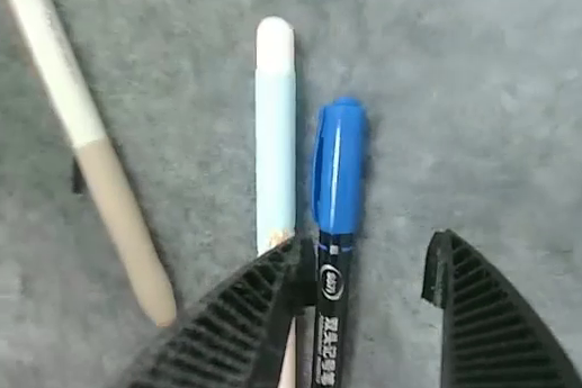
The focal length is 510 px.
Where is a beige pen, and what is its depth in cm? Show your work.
Location: (87, 158)
Endpoints: (64, 130), (99, 116)
Size in the image = √((99 − 64)² + (130 − 116)²) = 38 px
Physical size ≈ 1.1 cm
Distance = focal length × physical size ÷ size in the image = 510 × 1.1 ÷ 38 = 14.8 cm
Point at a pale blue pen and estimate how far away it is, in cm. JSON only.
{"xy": [276, 123], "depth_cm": 15.3}
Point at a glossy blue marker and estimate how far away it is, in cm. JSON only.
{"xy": [334, 174], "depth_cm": 15.3}
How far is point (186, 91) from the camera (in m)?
0.16
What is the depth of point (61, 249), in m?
0.18
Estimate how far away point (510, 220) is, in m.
0.16
